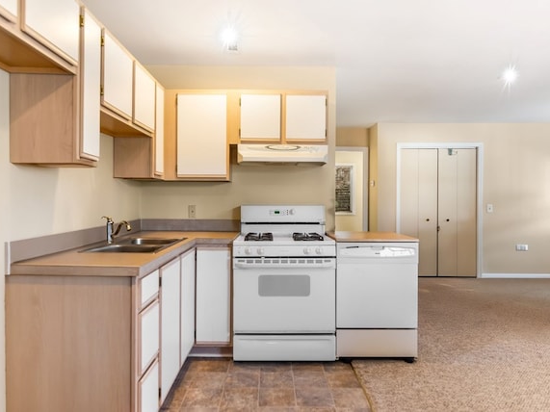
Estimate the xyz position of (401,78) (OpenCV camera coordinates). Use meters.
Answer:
(1.28, -1.30, 3.55)

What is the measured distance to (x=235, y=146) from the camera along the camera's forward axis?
10.4 feet

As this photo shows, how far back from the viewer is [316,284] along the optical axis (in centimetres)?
256

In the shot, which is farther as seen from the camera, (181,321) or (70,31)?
(181,321)

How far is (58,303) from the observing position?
1.55 meters

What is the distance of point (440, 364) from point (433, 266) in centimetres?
317

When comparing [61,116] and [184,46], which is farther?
[184,46]

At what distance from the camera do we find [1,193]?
1.56 m

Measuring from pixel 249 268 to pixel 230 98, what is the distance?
1.43 meters

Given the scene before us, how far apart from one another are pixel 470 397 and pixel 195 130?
8.93 feet

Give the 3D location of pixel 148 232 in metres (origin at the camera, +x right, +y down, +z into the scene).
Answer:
(-1.12, 0.23, 3.09)

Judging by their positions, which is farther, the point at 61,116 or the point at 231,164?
the point at 231,164

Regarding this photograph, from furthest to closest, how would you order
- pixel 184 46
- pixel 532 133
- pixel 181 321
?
pixel 532 133 > pixel 184 46 > pixel 181 321

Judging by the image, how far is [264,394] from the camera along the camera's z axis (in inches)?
86.9

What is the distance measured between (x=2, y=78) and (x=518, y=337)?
161 inches

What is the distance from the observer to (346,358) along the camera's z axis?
263cm

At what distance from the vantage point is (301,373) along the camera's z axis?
2.46 m

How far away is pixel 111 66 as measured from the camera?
1.93 m

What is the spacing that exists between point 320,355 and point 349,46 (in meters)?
2.41

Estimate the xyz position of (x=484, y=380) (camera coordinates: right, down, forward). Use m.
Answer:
(1.40, 1.18, 2.36)

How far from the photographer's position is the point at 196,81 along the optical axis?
10.6ft

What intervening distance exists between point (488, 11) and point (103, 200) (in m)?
2.90

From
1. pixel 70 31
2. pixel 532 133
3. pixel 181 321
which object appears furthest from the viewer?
pixel 532 133
